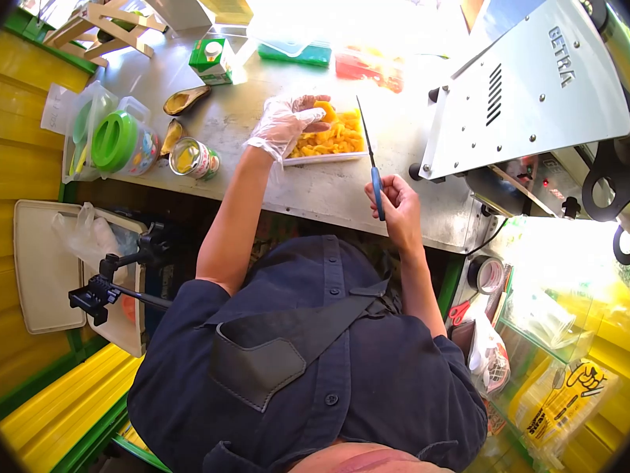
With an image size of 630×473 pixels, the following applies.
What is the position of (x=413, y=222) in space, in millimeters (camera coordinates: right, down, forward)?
(153, -21, 358)

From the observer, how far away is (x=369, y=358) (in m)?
0.204

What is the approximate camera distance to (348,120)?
0.469 m

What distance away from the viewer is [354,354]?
0.685ft

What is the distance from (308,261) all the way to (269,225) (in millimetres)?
1023

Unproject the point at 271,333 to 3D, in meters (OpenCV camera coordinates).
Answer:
(-0.043, 0.096, 0.224)

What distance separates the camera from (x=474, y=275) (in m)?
0.513

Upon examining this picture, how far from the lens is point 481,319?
0.512 m

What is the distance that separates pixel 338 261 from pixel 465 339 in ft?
1.457

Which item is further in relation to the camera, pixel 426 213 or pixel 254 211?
pixel 426 213

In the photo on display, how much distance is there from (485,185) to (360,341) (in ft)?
1.144

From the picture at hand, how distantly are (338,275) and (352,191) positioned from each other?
8.70 inches

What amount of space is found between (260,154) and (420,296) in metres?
0.335

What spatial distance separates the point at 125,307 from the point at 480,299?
3.752 ft

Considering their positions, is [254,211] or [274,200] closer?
[254,211]

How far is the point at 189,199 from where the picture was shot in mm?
1148

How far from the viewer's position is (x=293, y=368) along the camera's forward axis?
7.50 inches

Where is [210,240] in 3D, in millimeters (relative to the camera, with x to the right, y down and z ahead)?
(-165, 7, 359)

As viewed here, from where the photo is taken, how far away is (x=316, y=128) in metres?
0.379

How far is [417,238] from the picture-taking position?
0.368 metres
